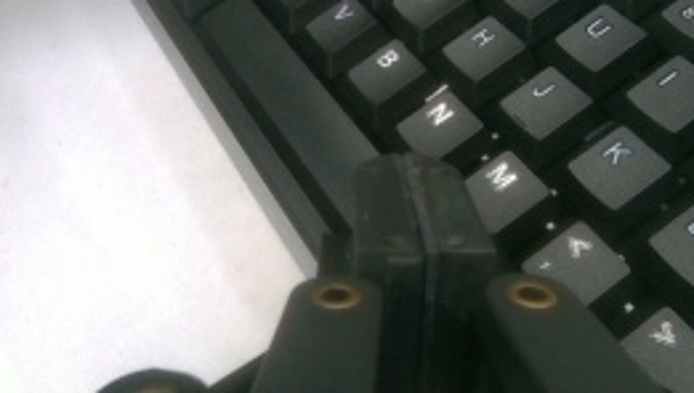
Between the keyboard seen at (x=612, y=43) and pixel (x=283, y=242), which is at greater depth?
Pixel (x=283, y=242)
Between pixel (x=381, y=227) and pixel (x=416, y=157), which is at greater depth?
Pixel (x=416, y=157)
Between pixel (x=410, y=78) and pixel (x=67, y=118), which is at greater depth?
Pixel (x=67, y=118)
